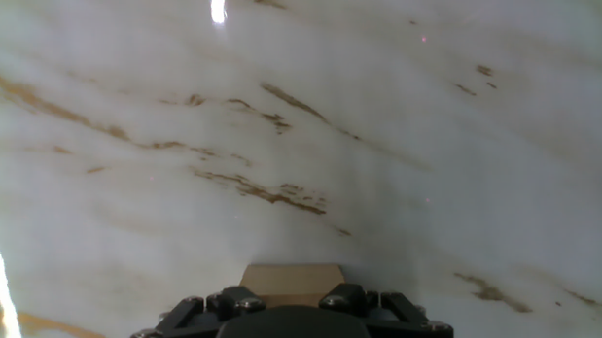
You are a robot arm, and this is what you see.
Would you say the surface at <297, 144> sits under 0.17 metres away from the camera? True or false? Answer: False.
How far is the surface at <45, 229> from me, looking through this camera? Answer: About 0.282 metres.
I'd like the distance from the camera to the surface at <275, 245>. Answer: About 0.284 metres.
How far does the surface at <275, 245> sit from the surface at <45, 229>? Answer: About 0.147 metres.
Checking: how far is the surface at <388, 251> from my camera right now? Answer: About 0.285 metres.
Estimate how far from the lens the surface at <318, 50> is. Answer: About 0.280 metres.
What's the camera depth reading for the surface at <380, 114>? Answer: About 0.282 metres.
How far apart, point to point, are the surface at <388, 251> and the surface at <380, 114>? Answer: About 0.089 metres.
